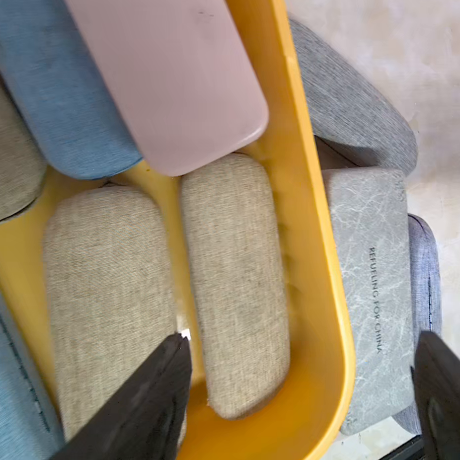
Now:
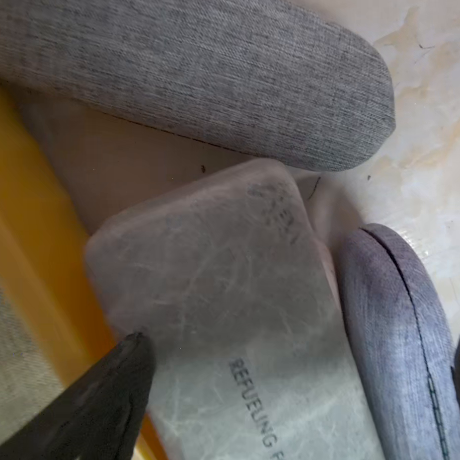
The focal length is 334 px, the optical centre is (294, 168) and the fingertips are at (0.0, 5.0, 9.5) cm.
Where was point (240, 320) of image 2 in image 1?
[378, 228]
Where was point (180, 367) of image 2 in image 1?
[352, 243]
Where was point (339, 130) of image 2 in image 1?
[398, 160]
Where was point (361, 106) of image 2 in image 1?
[407, 152]
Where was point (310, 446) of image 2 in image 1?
[389, 303]
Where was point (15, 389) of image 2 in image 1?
[247, 250]
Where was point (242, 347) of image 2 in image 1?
[375, 242]
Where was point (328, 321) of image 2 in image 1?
[406, 241]
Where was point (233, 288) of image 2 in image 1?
[378, 213]
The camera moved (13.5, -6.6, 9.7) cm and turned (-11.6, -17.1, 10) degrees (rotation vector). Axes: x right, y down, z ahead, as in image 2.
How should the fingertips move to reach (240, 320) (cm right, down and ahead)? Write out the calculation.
In image 1: (378, 228)
Lens distortion: small
Without the rotation = (378, 228) rotated by (11.6, 17.1, -10) degrees = (499, 136)
Disparity in x = 499 - 240 = 259 px
Pixels from centre = 499 - 294 = 205 px
Depth = (focal length * move right - pixels from centre * move ahead) / disparity = (334 * 13.5 - 205 * 9.7) / 259 = (4509 - 1988.5) / 259 = 2520.5 / 259 = 9.7 cm
Right of the camera ~ -1.6 cm
Down from the camera ~ 4.2 cm
Offset = (right, down, depth) - fingertips = (-1.6, 4.2, 9.7) - (0.0, 5.0, 9.5) = (-1.6, -0.8, 0.2) cm
Between the fingers? maybe
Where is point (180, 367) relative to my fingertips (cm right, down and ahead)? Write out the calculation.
In image 1: (352, 243)
Lens distortion: small
Without the rotation = (352, 243) rotated by (11.6, 17.1, -10) degrees = (469, 157)
Disparity in x = 469 - 180 = 289 px
Pixels from centre = 469 - 294 = 175 px
Depth = (focal length * move right - pixels from centre * move ahead) / disparity = (334 * 13.5 - 175 * 9.7) / 289 = (4509 - 1697.5) / 289 = 2811.5 / 289 = 9.7 cm
Right of the camera ~ -3.3 cm
Down from the camera ~ 5.5 cm
Offset = (right, down, depth) - fingertips = (-3.3, 5.5, 9.7) - (0.0, 5.0, 9.5) = (-3.3, 0.5, 0.2) cm
Between the fingers? maybe
